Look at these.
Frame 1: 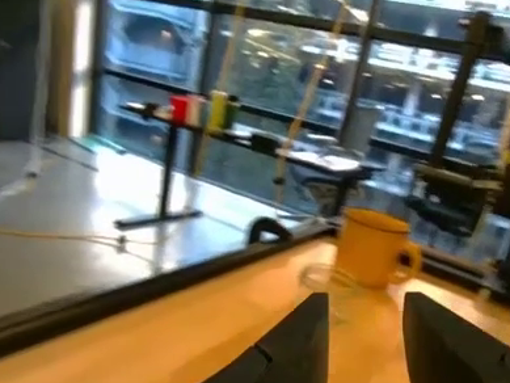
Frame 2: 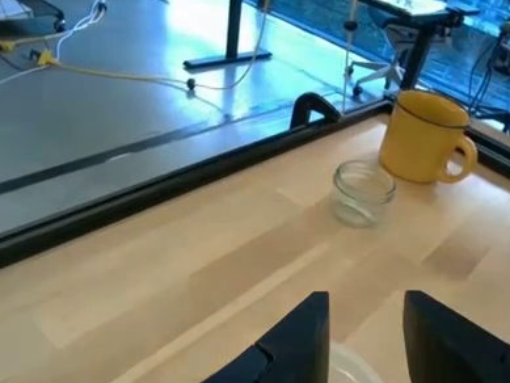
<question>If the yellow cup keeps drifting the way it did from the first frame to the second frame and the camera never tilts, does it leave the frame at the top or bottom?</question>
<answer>Top</answer>
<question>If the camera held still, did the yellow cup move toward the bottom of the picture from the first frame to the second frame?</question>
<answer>No</answer>
